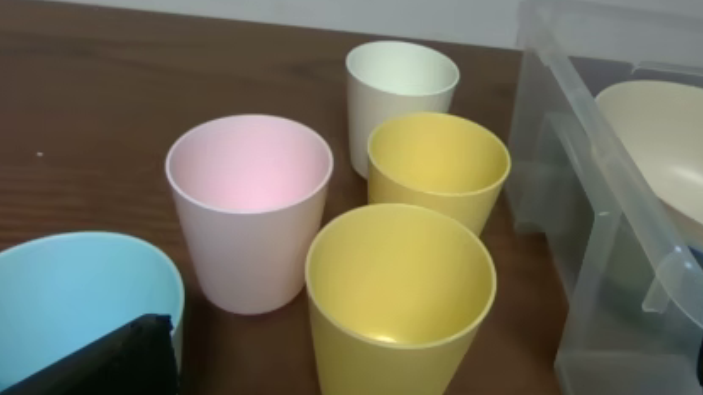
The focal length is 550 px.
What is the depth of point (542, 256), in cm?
35.6
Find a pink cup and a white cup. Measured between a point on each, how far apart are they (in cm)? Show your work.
Pink cup: pixel (251, 160), depth ≈ 29.4 cm
White cup: pixel (402, 75), depth ≈ 39.0 cm
Offset across the image ≈ 9.5 cm
Depth offset = 39.0 - 29.4 = 9.6 cm
Distance = √(offset across the image² + depth offset²) = √(9.5² + 9.6²) = 13.5 cm
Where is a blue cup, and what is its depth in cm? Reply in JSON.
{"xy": [63, 287], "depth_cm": 20.8}
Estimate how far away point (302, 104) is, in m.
0.463
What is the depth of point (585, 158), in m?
0.234
